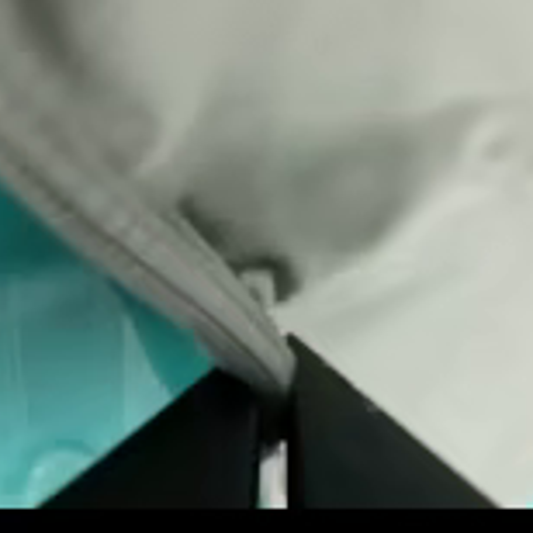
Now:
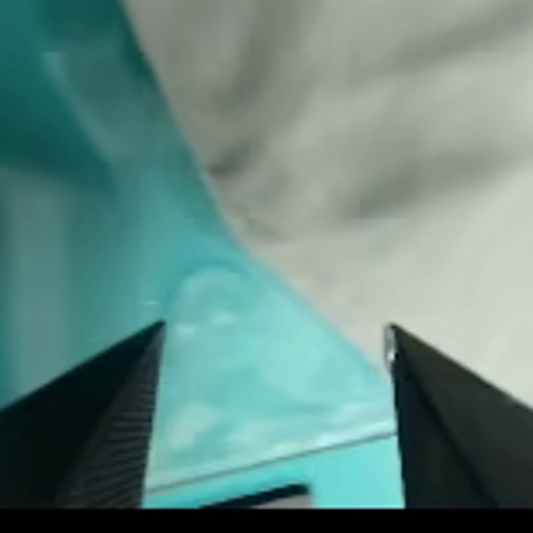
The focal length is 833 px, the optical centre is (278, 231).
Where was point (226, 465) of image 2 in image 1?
out of view
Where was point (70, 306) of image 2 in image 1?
out of view
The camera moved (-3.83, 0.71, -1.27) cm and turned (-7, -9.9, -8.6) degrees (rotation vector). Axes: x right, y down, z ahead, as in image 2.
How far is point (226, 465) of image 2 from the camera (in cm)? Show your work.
Match in image 1: out of view, so can't triangulate
Estimated depth ≈ 25.1 cm
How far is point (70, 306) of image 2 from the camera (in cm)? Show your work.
Match in image 1: out of view, so can't triangulate
Estimated depth ≈ 19.2 cm
